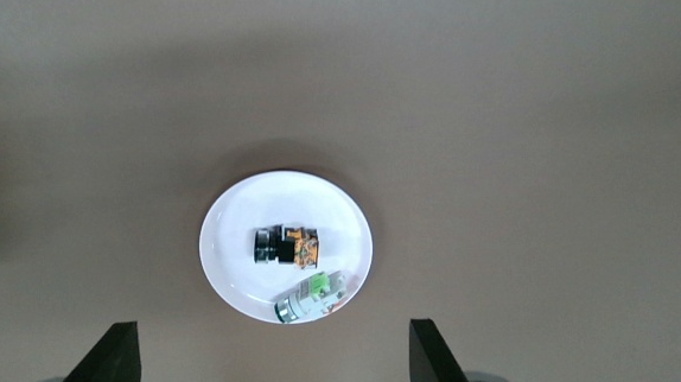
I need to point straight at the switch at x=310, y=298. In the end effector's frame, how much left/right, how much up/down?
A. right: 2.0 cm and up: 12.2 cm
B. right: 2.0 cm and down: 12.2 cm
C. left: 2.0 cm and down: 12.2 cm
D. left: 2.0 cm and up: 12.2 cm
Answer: B
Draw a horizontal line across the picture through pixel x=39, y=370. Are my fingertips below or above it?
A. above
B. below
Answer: A
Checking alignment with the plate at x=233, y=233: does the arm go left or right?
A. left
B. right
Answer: A
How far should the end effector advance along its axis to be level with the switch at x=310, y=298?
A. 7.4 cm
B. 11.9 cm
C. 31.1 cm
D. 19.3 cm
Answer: C
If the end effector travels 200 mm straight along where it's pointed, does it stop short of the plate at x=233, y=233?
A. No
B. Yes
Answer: B
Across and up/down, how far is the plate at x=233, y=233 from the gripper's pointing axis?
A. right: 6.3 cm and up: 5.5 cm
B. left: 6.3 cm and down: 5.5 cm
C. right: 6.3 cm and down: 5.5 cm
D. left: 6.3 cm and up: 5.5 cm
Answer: B
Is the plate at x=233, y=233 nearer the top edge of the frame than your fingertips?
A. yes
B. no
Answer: A
